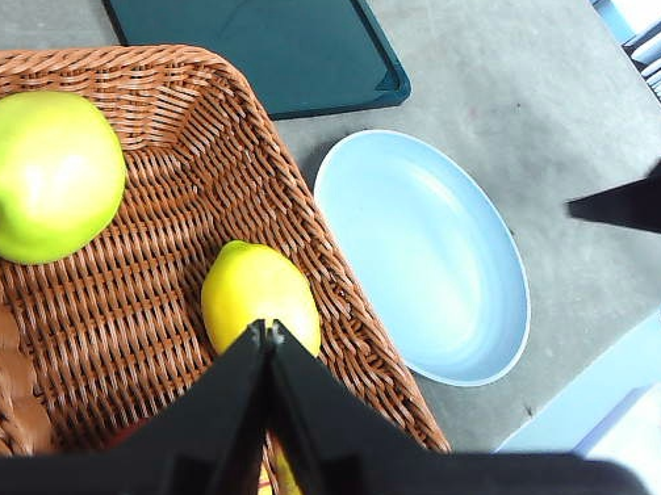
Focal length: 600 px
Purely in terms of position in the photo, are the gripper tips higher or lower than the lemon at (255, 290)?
The gripper tips are lower in the photo.

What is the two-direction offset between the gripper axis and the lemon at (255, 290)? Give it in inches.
Move the gripper 0.3 inches left and 2.6 inches down.

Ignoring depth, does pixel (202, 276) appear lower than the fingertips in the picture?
No.

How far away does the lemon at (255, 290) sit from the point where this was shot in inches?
It's 11.6 inches away.

